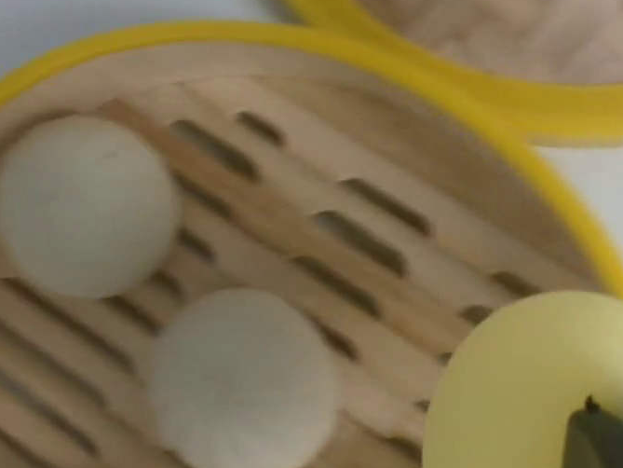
Depth ordering question: pixel [596, 288] in front of pixel [78, 435] relative to the camera? Reply YES or NO. Answer: YES
How distant is pixel [78, 435] from pixel [357, 426]? [centimetres] Answer: 8.6cm
Can you tell how far pixel [357, 426] is from the camera? [centimetres] Answer: 23.6cm
How far from the camera would you say pixel [104, 422] is? [centimetres] Answer: 25.1cm
What's the z-distance of pixel [248, 122] from the camera? [centimetres] Answer: 25.3cm
distance from camera to pixel [115, 72]? [centimetres] Answer: 23.5cm
What's the distance to pixel [113, 406] from the camera position? [centimetres] Answer: 25.0cm
